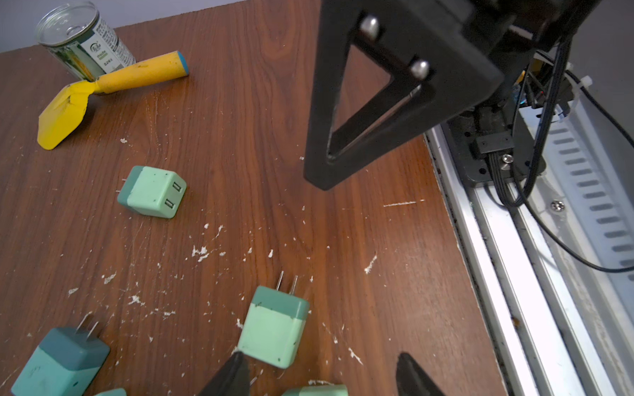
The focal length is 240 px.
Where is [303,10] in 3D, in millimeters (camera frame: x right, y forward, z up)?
(-20, 372, 252)

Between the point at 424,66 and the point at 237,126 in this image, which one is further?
the point at 237,126

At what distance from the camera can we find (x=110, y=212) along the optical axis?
0.25 metres

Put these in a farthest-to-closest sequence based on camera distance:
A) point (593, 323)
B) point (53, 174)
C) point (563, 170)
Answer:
point (53, 174)
point (563, 170)
point (593, 323)

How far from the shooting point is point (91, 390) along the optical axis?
179 millimetres

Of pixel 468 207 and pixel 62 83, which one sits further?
pixel 62 83

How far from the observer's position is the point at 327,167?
0.12m

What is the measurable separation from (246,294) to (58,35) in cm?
34.2

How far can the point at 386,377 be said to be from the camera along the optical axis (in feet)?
0.54

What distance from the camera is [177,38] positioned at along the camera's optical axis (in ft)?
1.22

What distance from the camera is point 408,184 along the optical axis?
0.23 metres

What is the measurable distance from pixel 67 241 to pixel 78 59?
7.82 inches

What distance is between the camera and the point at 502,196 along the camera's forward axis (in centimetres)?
21.0

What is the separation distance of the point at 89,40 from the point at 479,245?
0.46 meters

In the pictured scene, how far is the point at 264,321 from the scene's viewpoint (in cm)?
16.5

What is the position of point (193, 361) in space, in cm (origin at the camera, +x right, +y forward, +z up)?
(-9.9, 18.1, -12.3)

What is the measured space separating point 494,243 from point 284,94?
0.867 ft

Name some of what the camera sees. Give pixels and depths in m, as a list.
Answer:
- mint plug [273, 336]: 0.160 m
